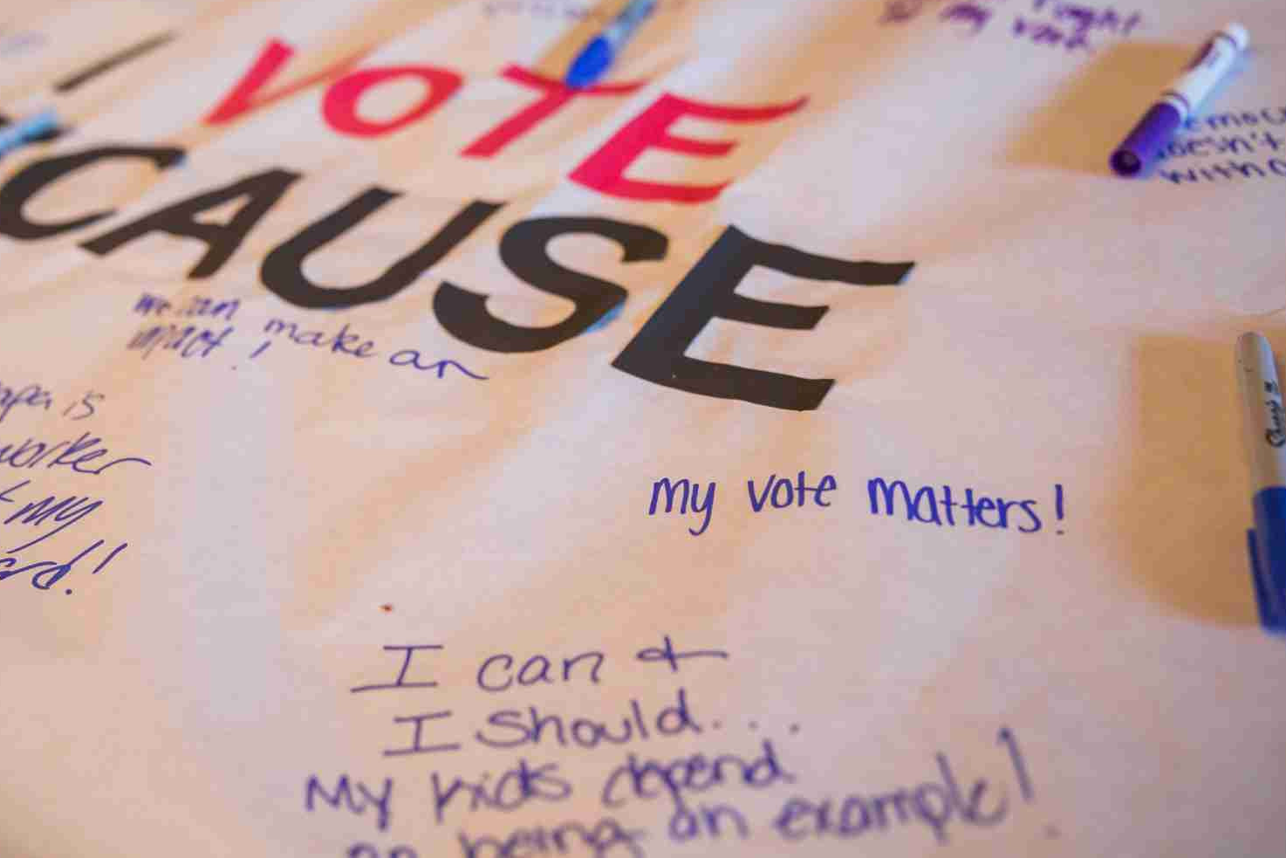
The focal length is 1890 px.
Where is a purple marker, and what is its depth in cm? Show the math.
Pixel: (1180, 100)
Edge pixels: (1118, 174), (1243, 29)
Apparent size = sqrt((1243 - 1118)**2 + (174 - 29)**2) = 191 px
True size ~ 8.3 cm
Distance from the camera = focal length * true size / apparent size = 1890 * 8.3 / 191 = 82.1 cm
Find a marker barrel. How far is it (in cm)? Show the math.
Pixel: (1264, 416)
Edge pixels: (1250, 332), (1276, 484)
Apparent size = sqrt((1276 - 1250)**2 + (484 - 332)**2) = 154 px
True size ~ 5.3 cm
Distance from the camera = focal length * true size / apparent size = 1890 * 5.3 / 154 = 65.0 cm
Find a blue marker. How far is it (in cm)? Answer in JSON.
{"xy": [1273, 500], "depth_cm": 61.1}
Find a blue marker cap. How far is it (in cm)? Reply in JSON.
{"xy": [1283, 563], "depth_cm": 59.1}
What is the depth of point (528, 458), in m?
0.698
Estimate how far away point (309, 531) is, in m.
0.681
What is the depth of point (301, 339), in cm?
78.9
